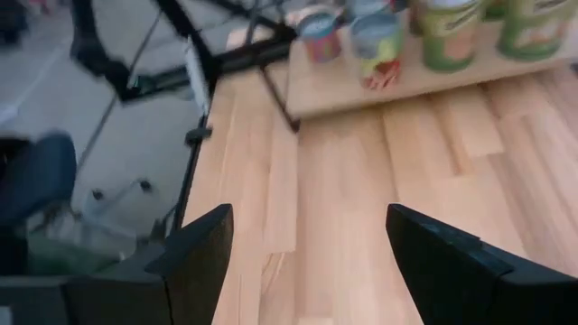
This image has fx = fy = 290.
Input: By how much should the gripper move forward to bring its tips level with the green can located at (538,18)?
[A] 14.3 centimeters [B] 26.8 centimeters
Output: [B] 26.8 centimeters
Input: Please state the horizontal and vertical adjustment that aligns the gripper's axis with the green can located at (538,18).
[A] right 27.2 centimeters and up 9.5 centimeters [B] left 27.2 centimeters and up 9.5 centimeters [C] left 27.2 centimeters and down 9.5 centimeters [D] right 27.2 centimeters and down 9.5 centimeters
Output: [A] right 27.2 centimeters and up 9.5 centimeters
